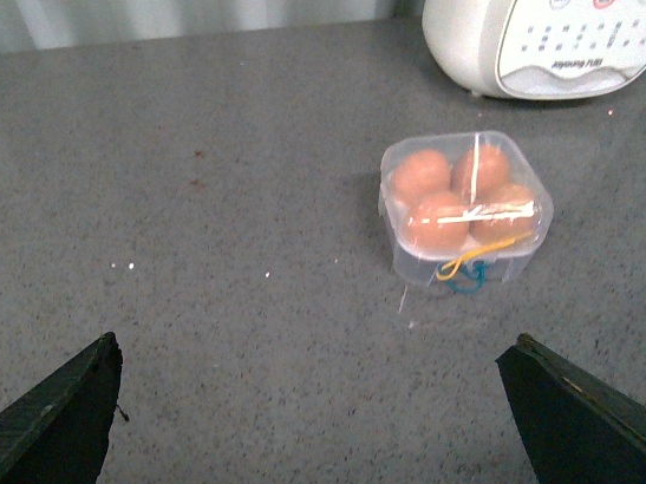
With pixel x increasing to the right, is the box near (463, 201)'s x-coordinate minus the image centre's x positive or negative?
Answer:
positive
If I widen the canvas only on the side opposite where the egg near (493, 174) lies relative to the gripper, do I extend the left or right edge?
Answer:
left
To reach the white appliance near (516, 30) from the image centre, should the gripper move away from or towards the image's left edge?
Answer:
away from
